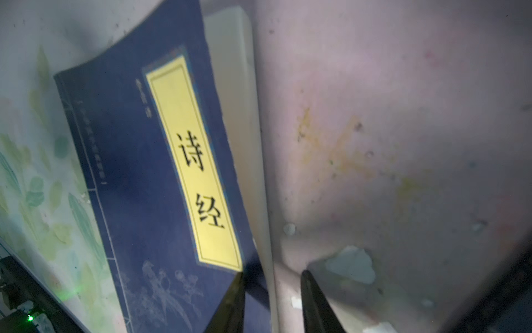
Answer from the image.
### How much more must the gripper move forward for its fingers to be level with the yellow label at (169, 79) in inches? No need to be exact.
1 inch.

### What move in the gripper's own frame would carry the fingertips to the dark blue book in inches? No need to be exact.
3 inches to the left; 3 inches up; 1 inch forward.

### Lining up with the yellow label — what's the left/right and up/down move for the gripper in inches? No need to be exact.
2 inches to the left; 3 inches up.

